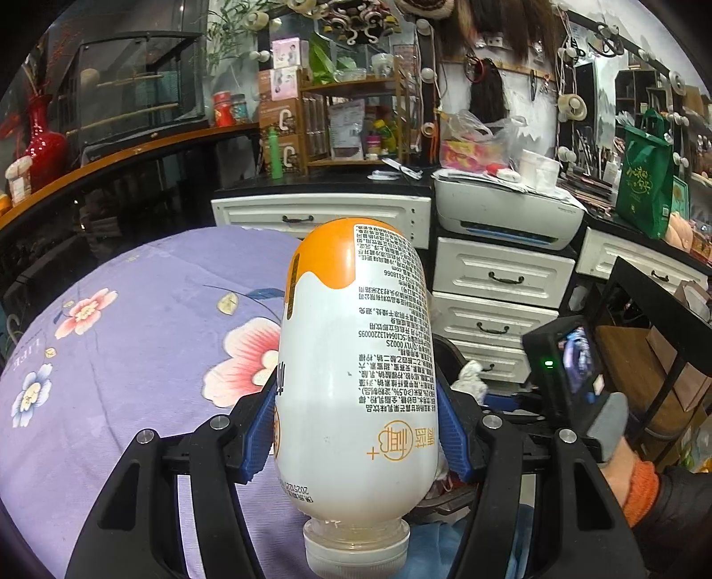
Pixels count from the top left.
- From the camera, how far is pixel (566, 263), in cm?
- The camera sees pixel (566, 263) at a depth of 61.2 cm.
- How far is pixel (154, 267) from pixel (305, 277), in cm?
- distance from pixel (154, 267) to pixel (305, 277) is roughly 50.9 cm
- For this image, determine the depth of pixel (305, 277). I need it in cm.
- From the lens, pixel (305, 277) is about 9.6 cm away.
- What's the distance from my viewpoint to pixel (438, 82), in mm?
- Pixel (438, 82) sits 718 mm from the camera.
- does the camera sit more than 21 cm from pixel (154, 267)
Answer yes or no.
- yes
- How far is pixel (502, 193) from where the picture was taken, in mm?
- Seen from the camera, pixel (502, 193) lies at a depth of 546 mm.
